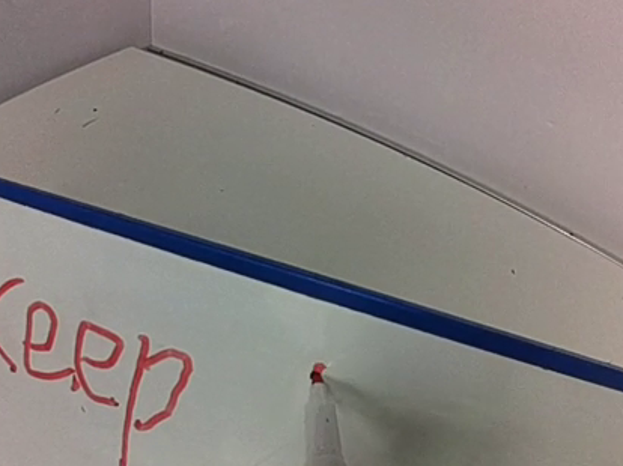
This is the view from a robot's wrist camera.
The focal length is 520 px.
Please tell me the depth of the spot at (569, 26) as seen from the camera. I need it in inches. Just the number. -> 17.0
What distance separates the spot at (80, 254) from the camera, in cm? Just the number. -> 15.0
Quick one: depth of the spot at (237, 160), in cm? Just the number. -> 53.6
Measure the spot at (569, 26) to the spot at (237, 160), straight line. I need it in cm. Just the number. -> 36.2
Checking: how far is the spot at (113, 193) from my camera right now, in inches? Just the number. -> 18.7
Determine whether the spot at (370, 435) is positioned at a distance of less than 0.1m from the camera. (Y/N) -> N
